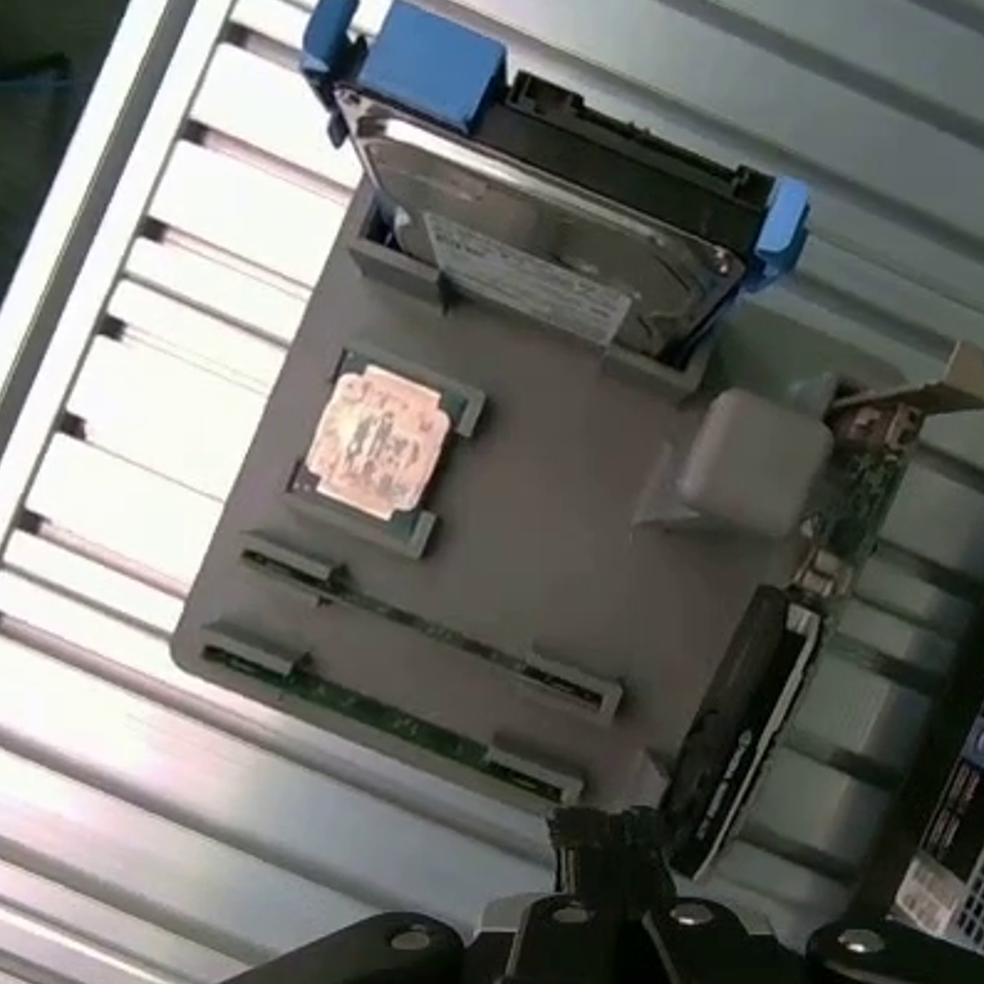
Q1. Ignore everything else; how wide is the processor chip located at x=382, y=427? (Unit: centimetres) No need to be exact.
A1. Around 4cm, I'd say.

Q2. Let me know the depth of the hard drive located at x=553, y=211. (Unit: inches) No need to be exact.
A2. It's 9in away.

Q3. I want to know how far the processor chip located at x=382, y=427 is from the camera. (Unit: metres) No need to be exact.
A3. Looks like 0.35m.

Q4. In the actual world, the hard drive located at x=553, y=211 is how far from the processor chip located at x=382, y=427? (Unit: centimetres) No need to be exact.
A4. Around 14cm, point to point.

